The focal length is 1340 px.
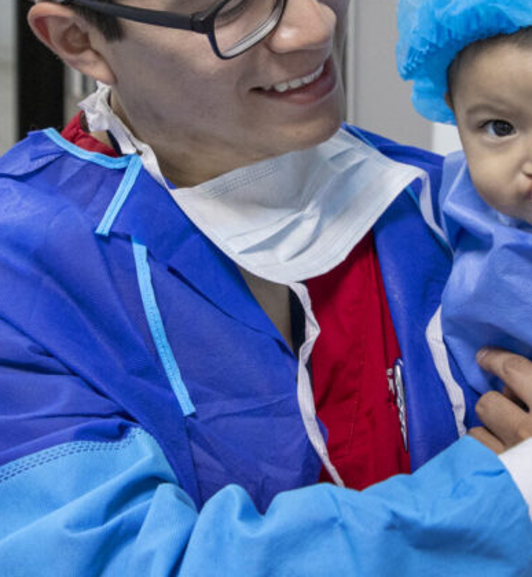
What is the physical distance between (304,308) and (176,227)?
127 mm

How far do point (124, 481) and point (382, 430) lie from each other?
0.91 feet

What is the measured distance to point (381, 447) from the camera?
1096mm

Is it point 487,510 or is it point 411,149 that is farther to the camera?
point 411,149

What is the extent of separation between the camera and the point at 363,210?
1.18 m

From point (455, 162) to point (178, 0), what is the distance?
0.38m

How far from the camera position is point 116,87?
3.76 feet

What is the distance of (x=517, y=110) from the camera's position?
3.75ft

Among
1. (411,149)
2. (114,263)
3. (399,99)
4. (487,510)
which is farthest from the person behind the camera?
(399,99)

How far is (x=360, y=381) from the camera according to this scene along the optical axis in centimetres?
111

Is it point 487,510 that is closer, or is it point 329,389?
point 487,510

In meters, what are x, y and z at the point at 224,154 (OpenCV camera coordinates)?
(-0.03, -0.11, 1.13)

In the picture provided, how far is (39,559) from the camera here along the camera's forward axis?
88cm

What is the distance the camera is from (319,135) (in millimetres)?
1087

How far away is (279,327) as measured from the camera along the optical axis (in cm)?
116

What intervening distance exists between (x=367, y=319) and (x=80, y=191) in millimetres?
261

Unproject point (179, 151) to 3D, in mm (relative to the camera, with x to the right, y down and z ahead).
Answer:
(-73, -116, 1148)

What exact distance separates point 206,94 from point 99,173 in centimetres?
12

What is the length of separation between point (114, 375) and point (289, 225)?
227 millimetres

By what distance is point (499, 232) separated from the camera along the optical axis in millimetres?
1162

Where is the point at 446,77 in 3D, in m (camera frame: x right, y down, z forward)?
(0.17, -0.20, 1.25)

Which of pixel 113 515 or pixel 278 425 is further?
pixel 278 425

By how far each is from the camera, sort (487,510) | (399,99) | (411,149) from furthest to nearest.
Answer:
(399,99)
(411,149)
(487,510)
